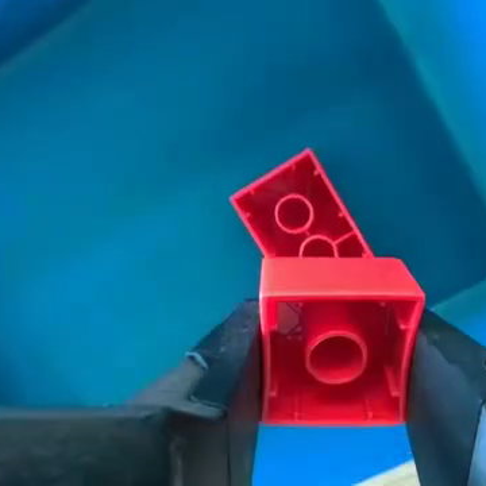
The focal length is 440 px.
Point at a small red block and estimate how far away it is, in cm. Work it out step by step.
Pixel: (362, 321)
Edge pixels: (342, 258), (342, 424)
Size in the image = 424 - 258 = 166 px
Actual size ~ 3.6 cm
Distance from the camera = focal length * actual size / size in the image = 440 * 3.6 / 166 = 9.5 cm
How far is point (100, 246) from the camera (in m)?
0.181
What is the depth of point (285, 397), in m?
0.093
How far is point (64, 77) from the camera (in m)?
0.171
